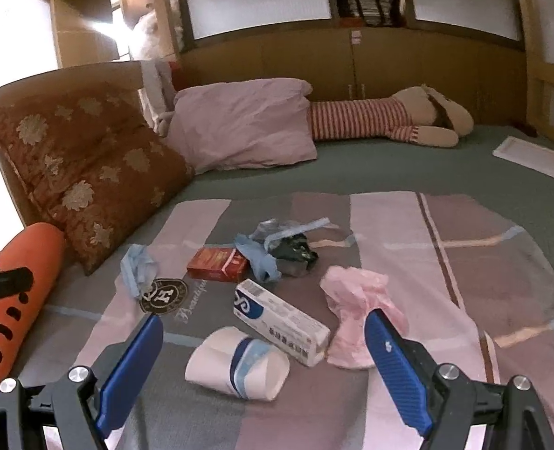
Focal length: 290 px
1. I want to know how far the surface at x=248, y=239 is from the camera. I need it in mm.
467 mm
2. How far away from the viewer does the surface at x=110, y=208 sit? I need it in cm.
52.5 cm
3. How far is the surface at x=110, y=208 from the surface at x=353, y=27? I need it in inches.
49.6 in
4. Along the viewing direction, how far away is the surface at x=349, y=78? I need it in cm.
119.4 cm
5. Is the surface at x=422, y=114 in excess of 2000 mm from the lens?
no
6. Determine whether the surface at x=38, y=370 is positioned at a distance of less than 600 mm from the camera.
yes
